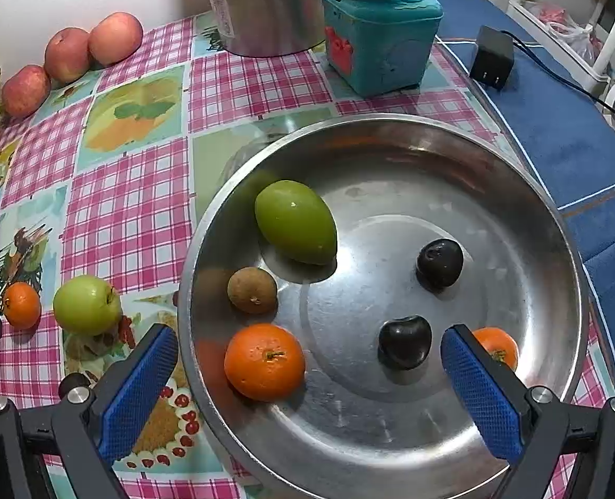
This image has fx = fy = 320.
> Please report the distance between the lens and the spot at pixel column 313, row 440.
About 15 cm.
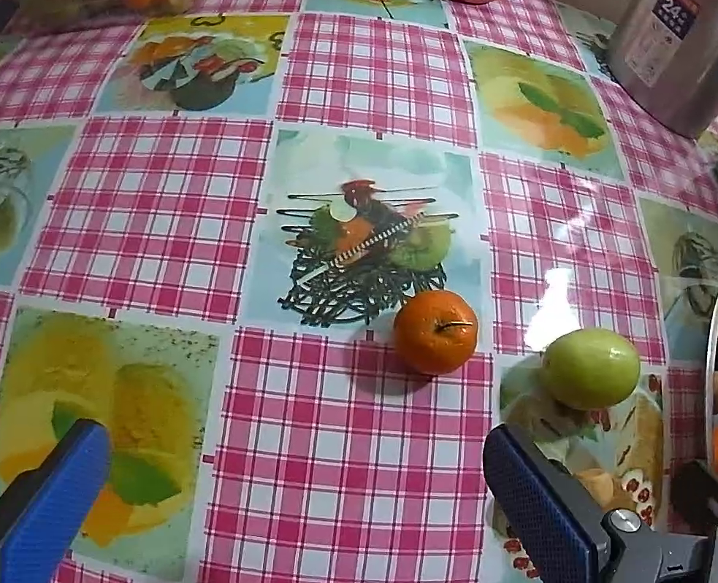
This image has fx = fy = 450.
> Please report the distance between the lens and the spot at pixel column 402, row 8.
About 32 cm.
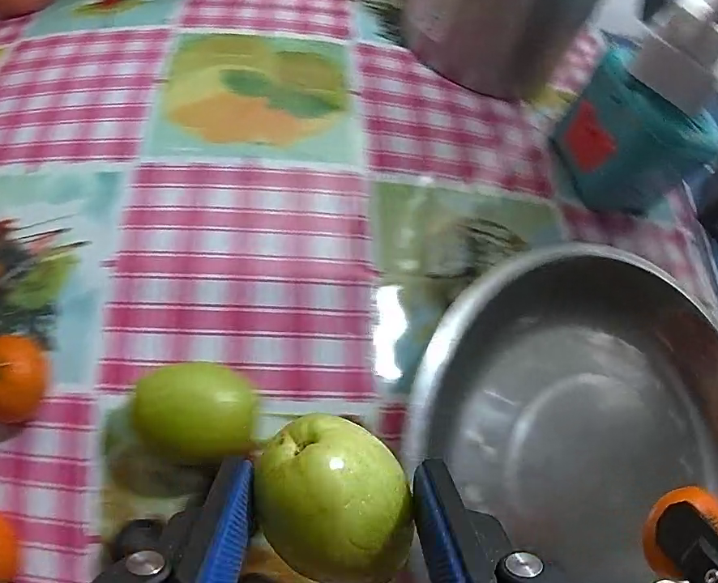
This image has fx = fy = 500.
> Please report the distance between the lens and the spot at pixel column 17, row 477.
About 16 cm.
